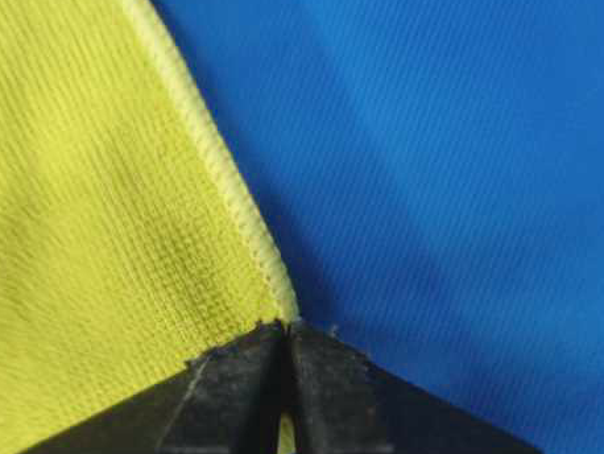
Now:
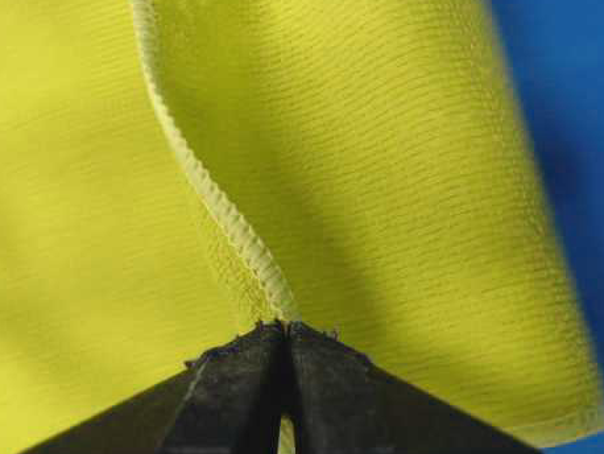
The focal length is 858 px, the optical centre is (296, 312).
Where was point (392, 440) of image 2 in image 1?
on the gripper
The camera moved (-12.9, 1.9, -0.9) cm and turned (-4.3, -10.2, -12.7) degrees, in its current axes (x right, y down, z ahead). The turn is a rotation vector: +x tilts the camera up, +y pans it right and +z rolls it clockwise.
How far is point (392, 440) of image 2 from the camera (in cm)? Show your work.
Same point in image 1: it moves with the camera, so can't triangulate
Estimated depth ~ 9.2 cm
